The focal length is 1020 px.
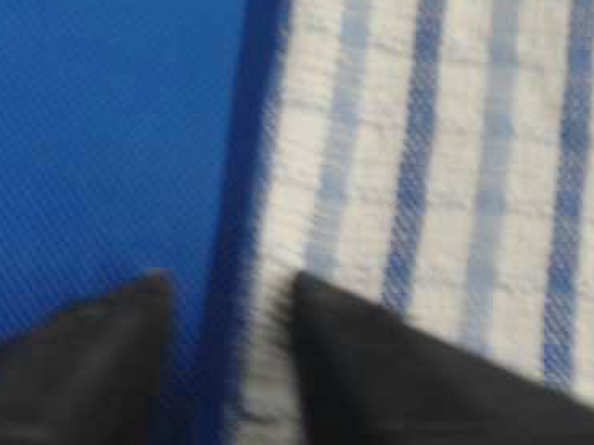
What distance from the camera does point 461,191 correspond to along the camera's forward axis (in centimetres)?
17.8

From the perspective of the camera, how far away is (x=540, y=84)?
0.185 meters

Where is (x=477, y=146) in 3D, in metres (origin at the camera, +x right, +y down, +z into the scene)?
(0.031, -0.013, 0.180)

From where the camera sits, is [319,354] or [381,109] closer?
[319,354]

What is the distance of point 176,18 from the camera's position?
0.568ft

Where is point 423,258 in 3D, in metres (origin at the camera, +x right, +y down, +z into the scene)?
(0.021, 0.006, 0.174)

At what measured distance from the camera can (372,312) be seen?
5.37 inches

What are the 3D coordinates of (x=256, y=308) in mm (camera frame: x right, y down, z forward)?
(-6, 14, 163)

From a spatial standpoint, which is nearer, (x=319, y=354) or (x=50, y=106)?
(x=319, y=354)

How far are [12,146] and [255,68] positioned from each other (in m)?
0.043

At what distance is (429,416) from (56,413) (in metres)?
0.036

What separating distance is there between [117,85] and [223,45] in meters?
0.019

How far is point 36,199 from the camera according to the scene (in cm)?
16.4

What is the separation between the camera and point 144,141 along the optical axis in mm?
168

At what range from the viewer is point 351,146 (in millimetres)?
176

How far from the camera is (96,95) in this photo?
16.9cm

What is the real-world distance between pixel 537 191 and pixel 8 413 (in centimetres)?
11.3

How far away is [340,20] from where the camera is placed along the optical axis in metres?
0.181

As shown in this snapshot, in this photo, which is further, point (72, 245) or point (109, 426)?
point (72, 245)

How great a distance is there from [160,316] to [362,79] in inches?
2.37
